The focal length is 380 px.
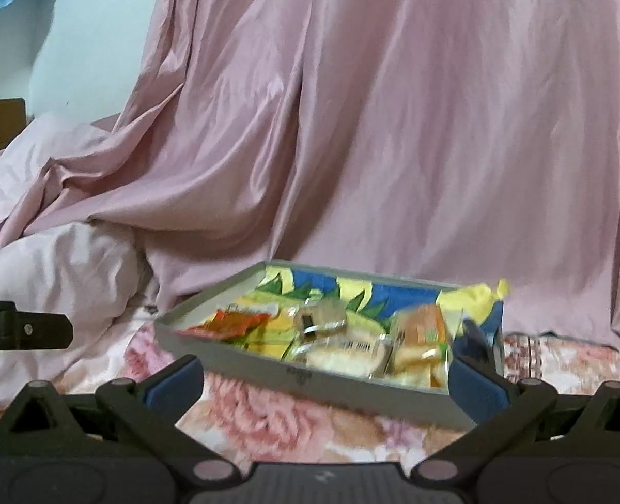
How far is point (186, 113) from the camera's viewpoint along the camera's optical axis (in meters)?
0.598

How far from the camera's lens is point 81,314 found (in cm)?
43.7

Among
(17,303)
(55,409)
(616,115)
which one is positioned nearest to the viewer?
(55,409)

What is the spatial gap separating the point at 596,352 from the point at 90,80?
52.58 inches

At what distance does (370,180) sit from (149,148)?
15.48 inches

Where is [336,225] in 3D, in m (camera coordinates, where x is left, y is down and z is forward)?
(-0.045, -0.046, 0.656)

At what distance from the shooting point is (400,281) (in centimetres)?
52.4

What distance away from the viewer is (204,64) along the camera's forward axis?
22.58 inches

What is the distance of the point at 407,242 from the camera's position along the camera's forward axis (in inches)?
23.80

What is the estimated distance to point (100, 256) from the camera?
474mm

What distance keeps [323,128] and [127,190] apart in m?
0.297

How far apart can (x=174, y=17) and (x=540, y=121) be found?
0.612m

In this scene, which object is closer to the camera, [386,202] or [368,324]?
[368,324]

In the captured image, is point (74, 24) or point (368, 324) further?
point (74, 24)

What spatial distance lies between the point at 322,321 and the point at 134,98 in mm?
482

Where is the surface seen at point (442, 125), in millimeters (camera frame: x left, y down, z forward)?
(-201, -197, 543)

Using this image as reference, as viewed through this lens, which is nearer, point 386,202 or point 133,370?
point 133,370

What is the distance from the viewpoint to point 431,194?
1.874 feet

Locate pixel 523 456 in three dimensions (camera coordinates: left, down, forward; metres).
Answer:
(-0.037, 0.035, 0.052)

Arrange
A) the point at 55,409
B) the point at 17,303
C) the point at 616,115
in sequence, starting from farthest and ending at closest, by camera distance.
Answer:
the point at 616,115 > the point at 17,303 > the point at 55,409

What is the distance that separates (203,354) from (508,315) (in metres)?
0.468

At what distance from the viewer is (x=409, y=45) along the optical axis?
0.569 m

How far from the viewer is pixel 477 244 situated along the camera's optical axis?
0.562 meters
